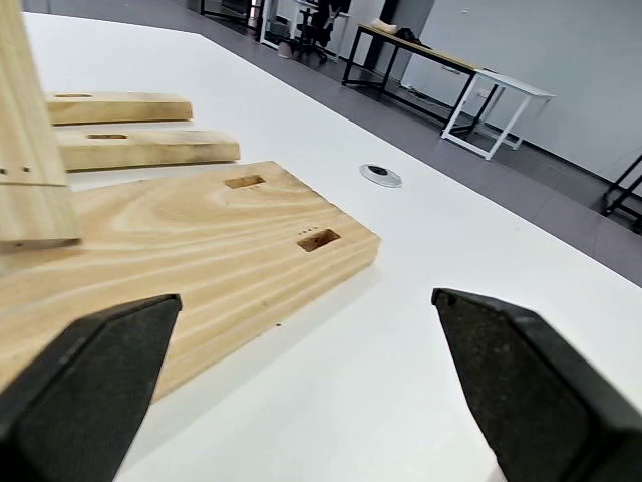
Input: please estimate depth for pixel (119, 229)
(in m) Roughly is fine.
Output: Approx. 0.18 meters
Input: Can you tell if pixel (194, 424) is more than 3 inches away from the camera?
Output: Yes
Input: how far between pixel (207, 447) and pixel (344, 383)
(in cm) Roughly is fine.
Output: Approx. 8 centimeters
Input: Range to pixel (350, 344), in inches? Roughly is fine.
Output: Approx. 8 inches
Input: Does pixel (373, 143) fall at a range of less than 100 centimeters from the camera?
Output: Yes
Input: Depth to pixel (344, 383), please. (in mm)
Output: Approx. 176 millimeters
